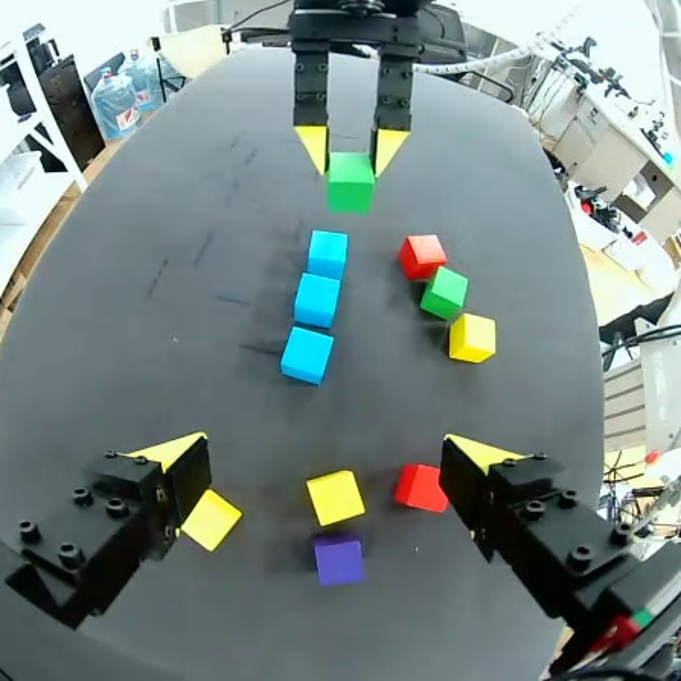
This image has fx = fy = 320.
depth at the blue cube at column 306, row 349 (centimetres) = 23
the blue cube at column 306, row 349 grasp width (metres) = 0.03
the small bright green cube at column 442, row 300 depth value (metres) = 0.26
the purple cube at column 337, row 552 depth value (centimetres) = 17
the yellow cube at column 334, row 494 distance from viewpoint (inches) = 7
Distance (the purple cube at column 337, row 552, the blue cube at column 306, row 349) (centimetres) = 14
